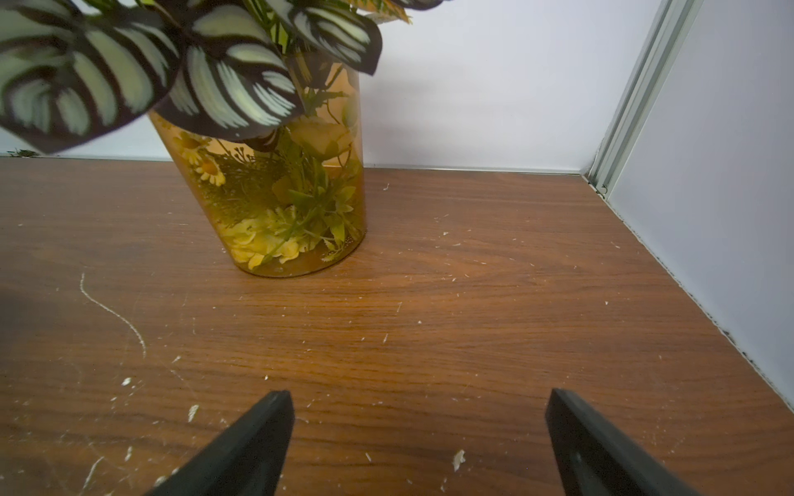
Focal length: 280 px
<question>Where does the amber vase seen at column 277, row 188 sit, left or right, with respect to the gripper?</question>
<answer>Left.</answer>
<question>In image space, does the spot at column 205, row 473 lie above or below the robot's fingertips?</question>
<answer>Below.</answer>
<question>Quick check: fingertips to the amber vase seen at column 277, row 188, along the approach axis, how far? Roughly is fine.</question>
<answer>Roughly 153 mm.</answer>
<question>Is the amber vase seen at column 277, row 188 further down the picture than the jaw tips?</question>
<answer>No.</answer>
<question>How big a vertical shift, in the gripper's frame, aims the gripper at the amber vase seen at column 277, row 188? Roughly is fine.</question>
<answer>Up: 31 mm.</answer>
